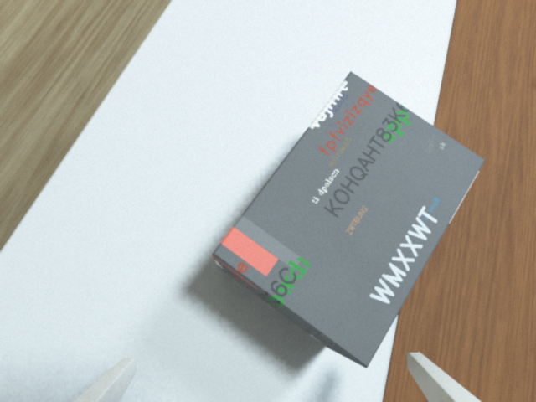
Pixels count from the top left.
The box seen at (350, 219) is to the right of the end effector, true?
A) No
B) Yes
B)
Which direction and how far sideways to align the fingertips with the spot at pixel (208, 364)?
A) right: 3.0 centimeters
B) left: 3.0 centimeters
B)
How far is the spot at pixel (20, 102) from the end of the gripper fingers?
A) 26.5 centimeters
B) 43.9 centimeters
B)
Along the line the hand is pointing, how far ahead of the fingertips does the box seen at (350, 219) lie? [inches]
0.5 inches
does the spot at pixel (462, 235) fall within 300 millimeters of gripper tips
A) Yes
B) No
A)
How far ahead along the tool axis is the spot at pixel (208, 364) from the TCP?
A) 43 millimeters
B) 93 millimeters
A)
